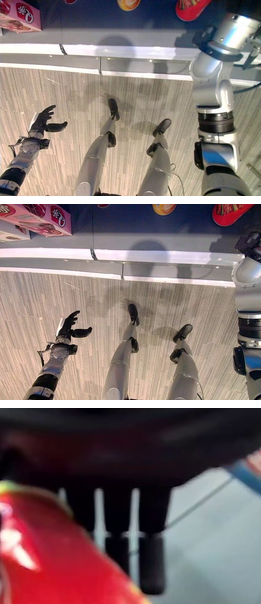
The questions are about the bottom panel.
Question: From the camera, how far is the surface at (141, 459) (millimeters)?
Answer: 63 millimeters.

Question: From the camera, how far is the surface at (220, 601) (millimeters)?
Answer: 210 millimeters.

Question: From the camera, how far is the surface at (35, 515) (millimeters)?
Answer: 89 millimeters.

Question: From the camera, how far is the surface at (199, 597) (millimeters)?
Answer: 213 millimeters.

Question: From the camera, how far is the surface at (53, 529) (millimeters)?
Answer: 86 millimeters.

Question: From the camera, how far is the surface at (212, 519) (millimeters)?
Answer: 254 millimeters.

